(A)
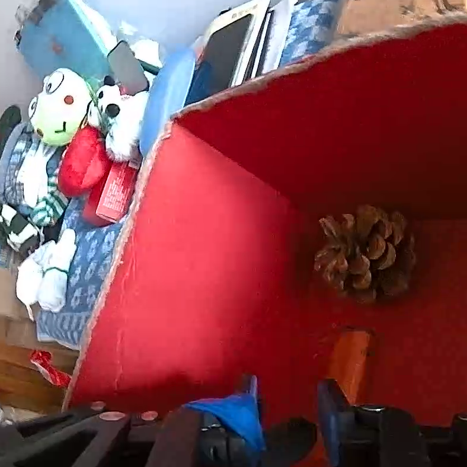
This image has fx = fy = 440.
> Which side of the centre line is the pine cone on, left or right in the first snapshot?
Right.
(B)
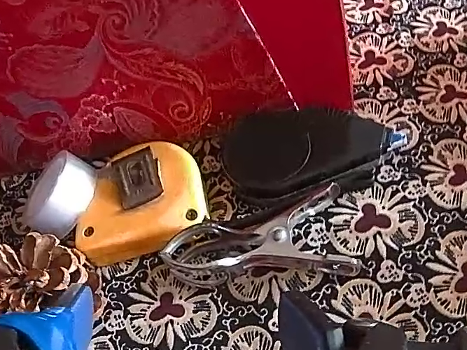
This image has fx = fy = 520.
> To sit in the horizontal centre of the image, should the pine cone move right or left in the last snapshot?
Right.
